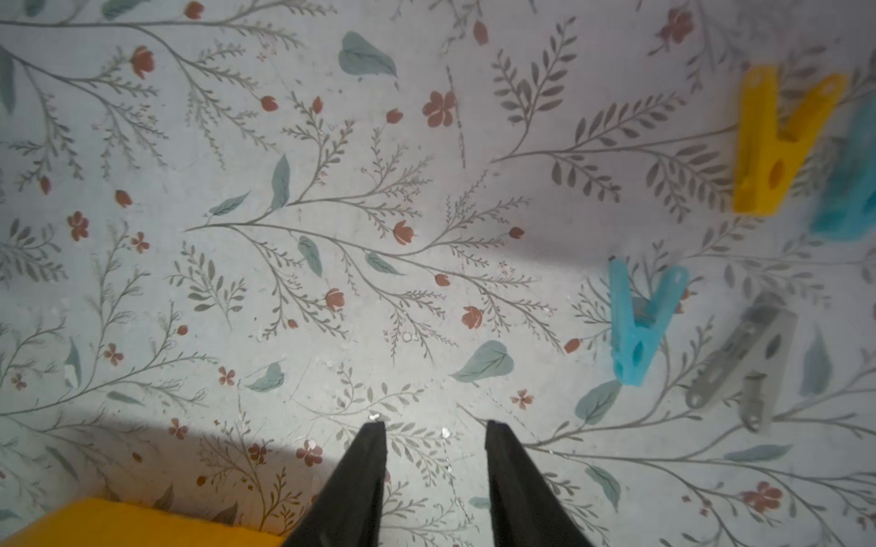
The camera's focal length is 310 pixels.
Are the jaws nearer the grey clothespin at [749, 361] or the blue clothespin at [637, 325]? The blue clothespin
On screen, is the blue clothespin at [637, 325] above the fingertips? Yes
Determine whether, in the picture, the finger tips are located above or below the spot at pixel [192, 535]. Above
